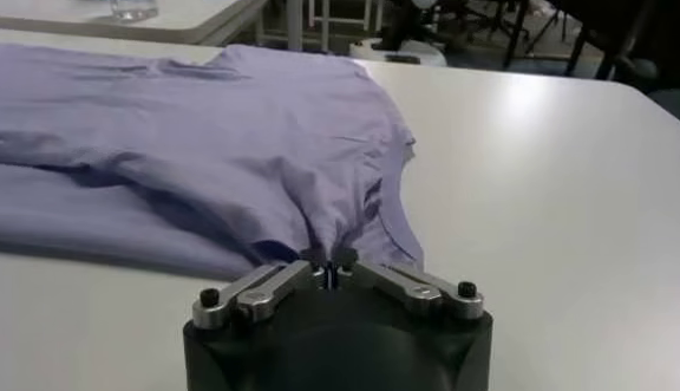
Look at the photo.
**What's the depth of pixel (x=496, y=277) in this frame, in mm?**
From where the picture was taken, pixel (x=496, y=277) is about 223 millimetres away.

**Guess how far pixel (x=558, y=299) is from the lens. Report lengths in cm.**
Seen from the camera, pixel (x=558, y=299) lies at a depth of 21 centimetres.

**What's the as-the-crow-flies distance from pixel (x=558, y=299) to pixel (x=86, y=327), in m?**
The Euclidean distance from pixel (x=558, y=299) to pixel (x=86, y=327) measures 0.25 metres.

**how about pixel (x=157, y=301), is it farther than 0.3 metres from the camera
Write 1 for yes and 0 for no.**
0

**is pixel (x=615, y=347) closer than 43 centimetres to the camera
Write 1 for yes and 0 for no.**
1

